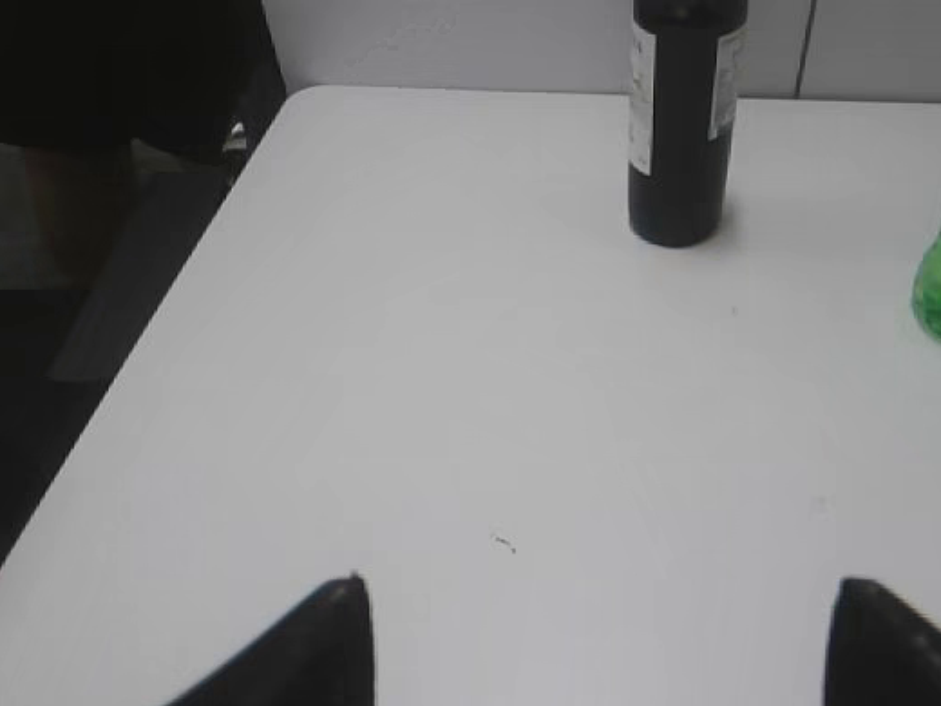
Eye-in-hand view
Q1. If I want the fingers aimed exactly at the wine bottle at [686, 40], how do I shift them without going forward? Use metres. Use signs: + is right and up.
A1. [0.047, 0.088]

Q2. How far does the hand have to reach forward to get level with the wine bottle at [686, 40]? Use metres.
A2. 0.367

